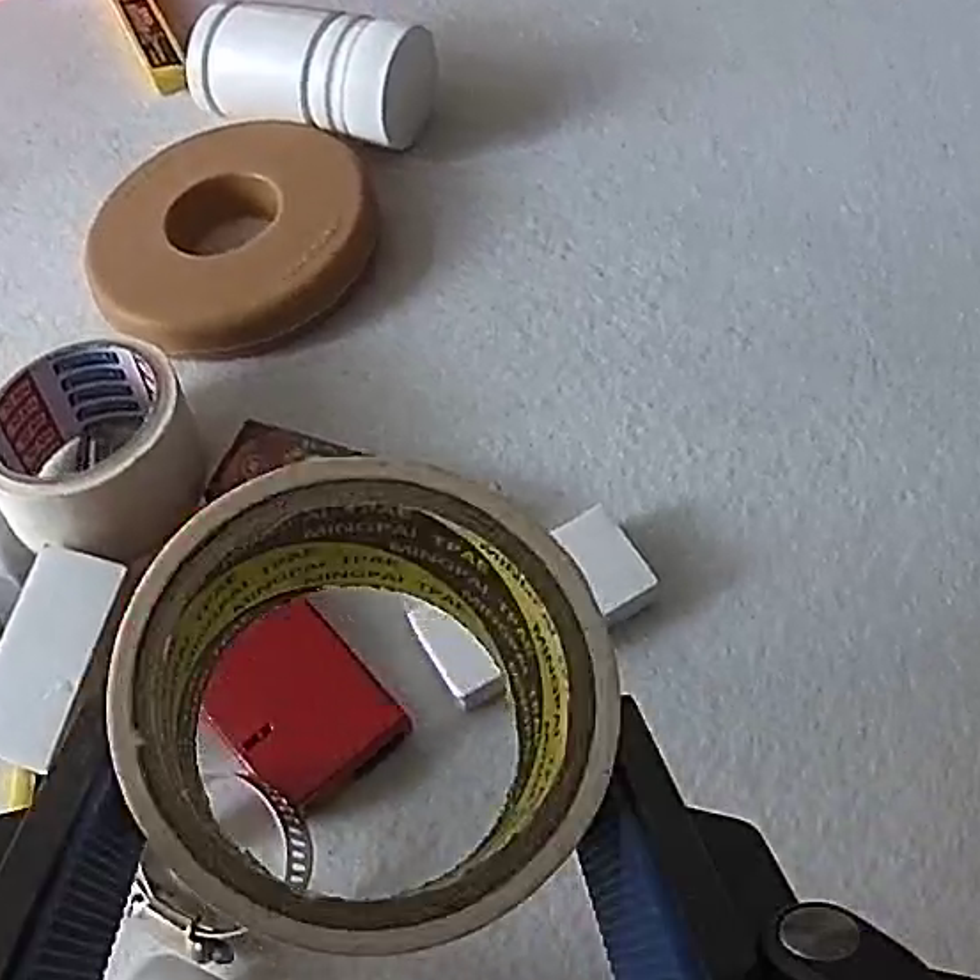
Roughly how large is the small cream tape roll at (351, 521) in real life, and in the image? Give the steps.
True size ≈ 4.7 cm
Edges: (108, 705), (619, 705)
Size in the image = 619 − 108 = 511 px
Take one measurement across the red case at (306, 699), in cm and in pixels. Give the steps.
True size ≈ 3.2 cm
Edges: (242, 757), (355, 657)
Size in the image = √((355 − 242)² + (757 − 657)²) = 151 px
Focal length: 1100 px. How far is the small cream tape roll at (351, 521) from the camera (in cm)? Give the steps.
Distance = focal length × true size / size in the image = 1100 × 4.7 / 511 = 10.1 cm
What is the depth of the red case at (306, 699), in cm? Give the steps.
Distance = focal length × true size / size in the image = 1100 × 3.2 / 151 = 23.3 cm
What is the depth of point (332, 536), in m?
0.11
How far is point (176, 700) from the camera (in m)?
0.11
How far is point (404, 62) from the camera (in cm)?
29.8
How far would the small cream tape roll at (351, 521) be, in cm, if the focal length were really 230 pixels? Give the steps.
Distance = focal length × true size / size in the image = 230 × 4.7 / 511 = 2.1 cm
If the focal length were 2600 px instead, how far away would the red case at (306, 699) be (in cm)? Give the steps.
Distance = focal length × true size / size in the image = 2600 × 3.2 / 151 = 55.1 cm
